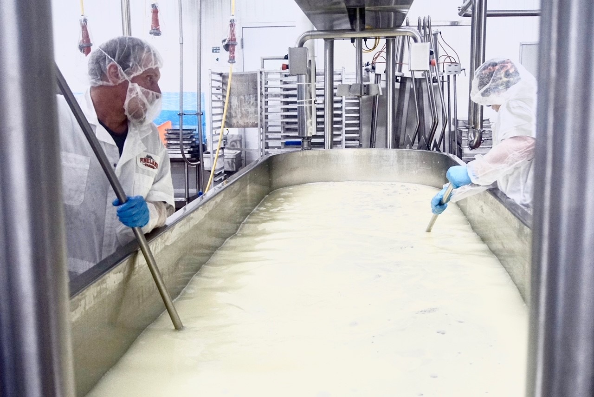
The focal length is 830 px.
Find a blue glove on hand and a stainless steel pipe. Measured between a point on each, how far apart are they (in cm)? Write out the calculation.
Blue glove on hand: pixel (133, 212), depth ≈ 315.1 cm
Stainless steel pipe: pixel (118, 195), depth ≈ 307.0 cm
Difference in the image plane ≈ 7.7 cm
Depth difference = 315.1 - 307.0 = 8.1 cm
Straight-line distance = sqrt(difference in the image plane^2 + depth difference^2) = sqrt(7.7^2 + 8.1^2) = 11.2 cm
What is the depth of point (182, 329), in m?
3.207
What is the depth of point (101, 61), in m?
3.481
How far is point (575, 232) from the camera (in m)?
1.923
